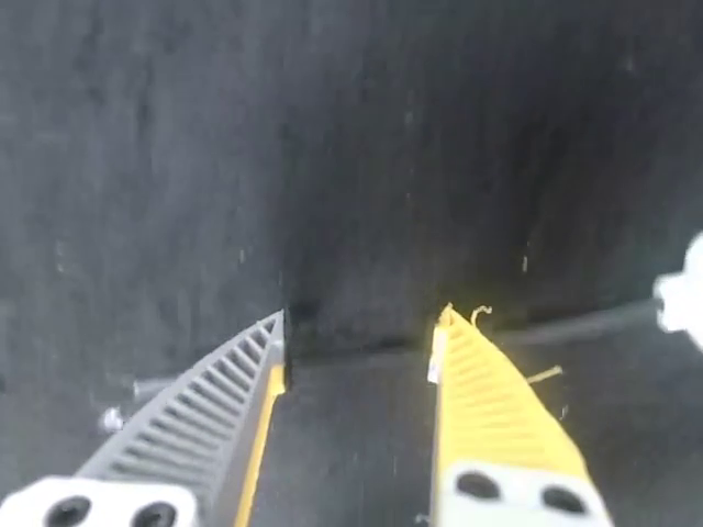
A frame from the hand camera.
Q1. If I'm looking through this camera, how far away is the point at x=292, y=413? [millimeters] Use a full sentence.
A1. Looking through the camera, the point at x=292, y=413 is about 148 mm away.

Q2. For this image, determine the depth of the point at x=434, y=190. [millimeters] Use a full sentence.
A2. In camera coordinates, the point at x=434, y=190 has a depth of 108 mm.

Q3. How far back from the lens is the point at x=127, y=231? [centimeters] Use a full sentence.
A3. The distance between the lens and the point at x=127, y=231 is 11 cm.

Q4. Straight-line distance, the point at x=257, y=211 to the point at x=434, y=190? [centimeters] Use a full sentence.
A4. The distance of the point at x=257, y=211 from the point at x=434, y=190 is about 4 cm.

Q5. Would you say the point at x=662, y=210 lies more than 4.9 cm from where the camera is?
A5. yep

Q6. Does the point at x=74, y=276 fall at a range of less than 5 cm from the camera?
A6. nope

